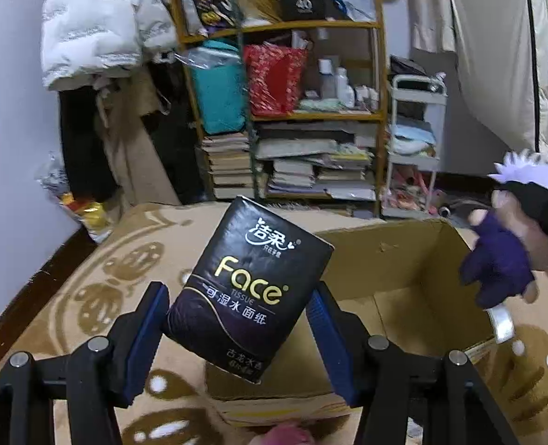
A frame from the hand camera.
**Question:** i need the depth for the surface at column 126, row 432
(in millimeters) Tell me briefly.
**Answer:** The distance from the camera to the surface at column 126, row 432 is 201 millimeters.

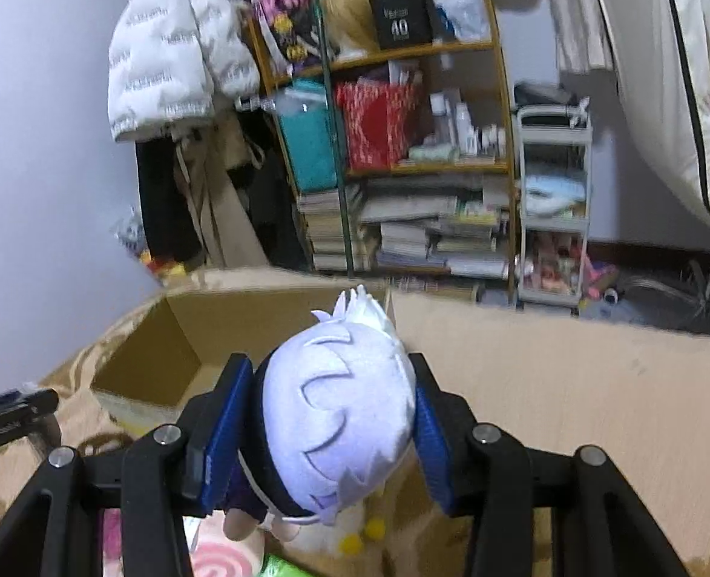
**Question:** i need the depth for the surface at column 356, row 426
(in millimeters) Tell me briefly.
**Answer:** The distance from the camera to the surface at column 356, row 426 is 91 millimeters.

